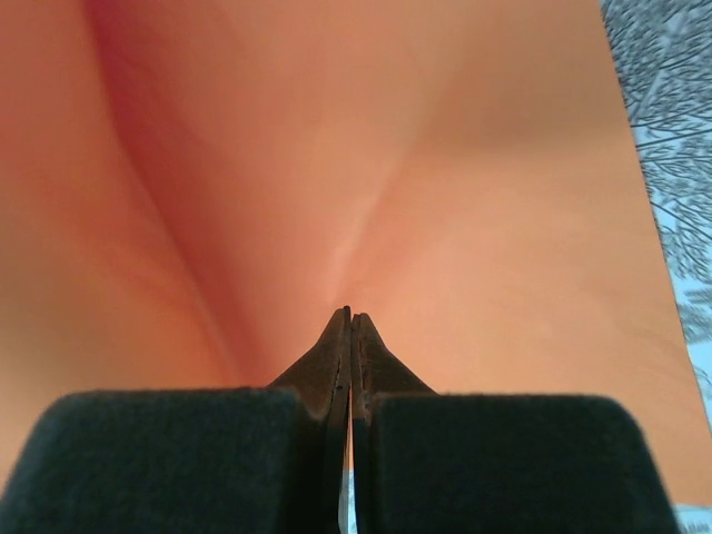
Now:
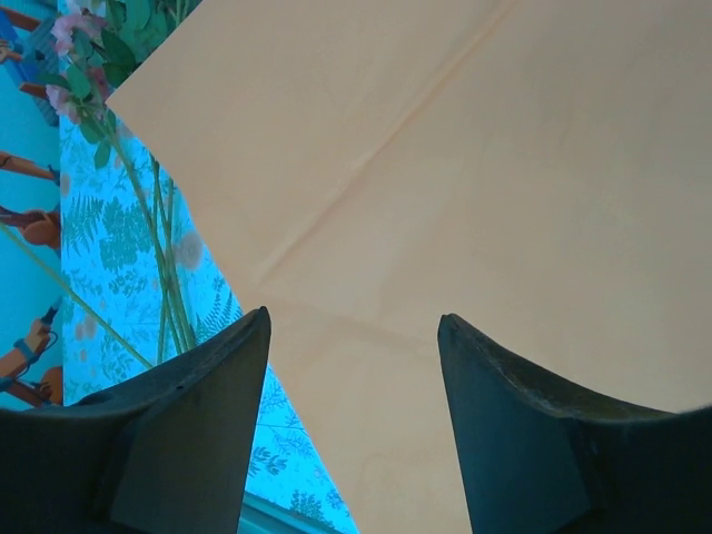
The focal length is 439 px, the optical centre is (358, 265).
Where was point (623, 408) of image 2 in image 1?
on the gripper
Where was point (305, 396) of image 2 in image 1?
hidden
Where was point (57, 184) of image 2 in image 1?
out of view
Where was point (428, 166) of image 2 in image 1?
[342, 151]
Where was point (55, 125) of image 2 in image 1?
out of view
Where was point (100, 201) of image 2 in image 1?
out of view
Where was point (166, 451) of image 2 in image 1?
on the gripper
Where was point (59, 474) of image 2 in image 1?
on the gripper
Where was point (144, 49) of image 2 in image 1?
out of view
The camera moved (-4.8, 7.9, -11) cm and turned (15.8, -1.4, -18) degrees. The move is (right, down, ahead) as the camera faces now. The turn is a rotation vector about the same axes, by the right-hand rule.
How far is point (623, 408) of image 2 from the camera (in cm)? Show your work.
Same point in image 1: it moves with the camera, so can't triangulate
Depth ~ 7.0 cm
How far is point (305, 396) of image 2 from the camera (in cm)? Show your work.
Same point in image 1: hidden, so can't triangulate
Depth ~ 40.1 cm
